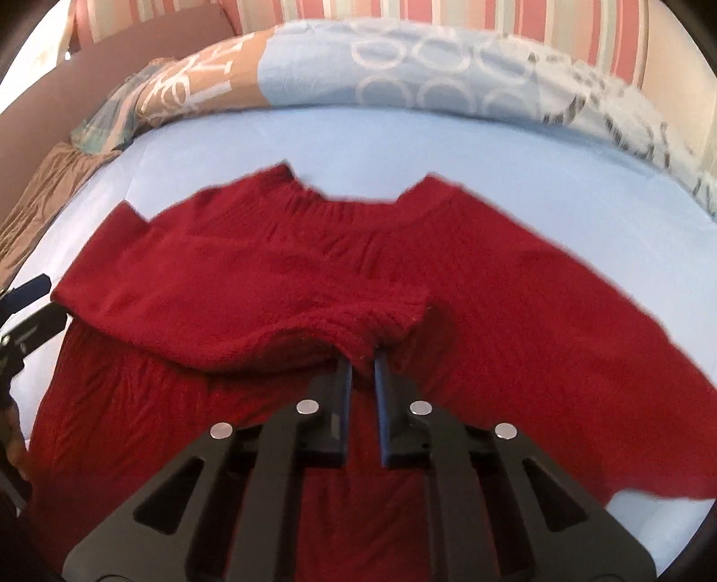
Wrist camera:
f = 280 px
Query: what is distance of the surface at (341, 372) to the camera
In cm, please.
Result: 10.1 centimeters
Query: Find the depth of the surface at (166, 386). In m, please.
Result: 0.123 meters
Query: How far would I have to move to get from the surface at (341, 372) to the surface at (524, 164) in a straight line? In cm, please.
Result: 31.5 centimeters
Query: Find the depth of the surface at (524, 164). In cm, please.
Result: 26.4 centimeters
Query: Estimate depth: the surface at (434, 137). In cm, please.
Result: 30.6 centimeters
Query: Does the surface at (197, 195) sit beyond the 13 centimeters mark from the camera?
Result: Yes
